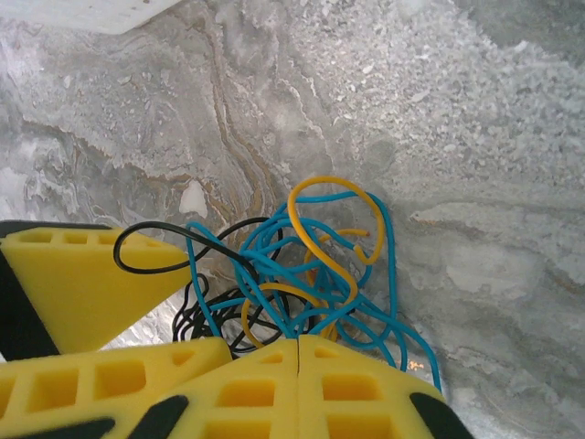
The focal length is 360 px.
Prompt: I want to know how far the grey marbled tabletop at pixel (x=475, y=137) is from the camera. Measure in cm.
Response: about 10.6 cm

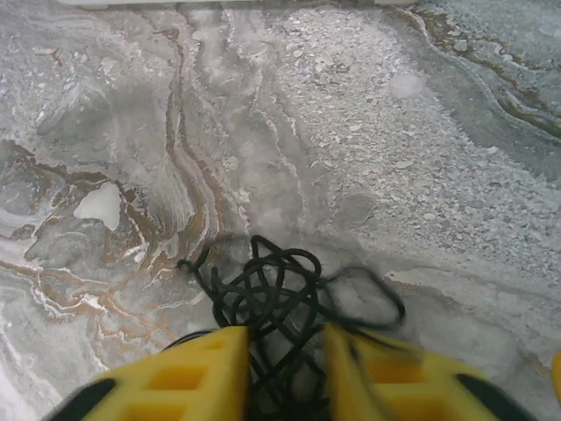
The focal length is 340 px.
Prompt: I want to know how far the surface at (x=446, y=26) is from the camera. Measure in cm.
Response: about 13.8 cm

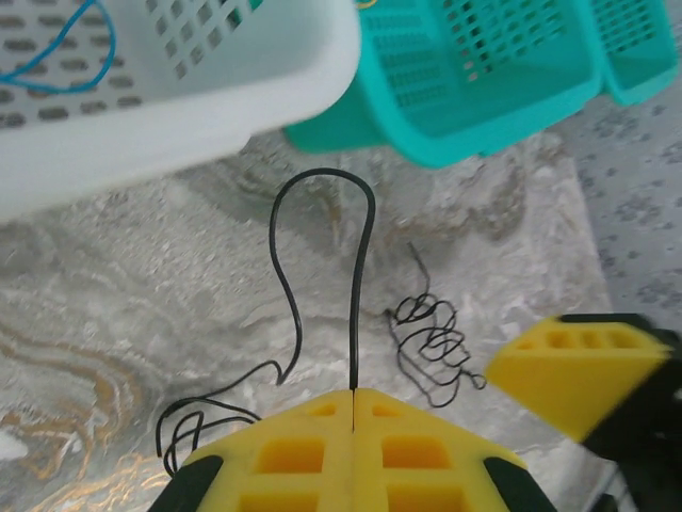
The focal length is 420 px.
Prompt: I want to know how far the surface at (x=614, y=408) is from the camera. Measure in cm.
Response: about 17.0 cm

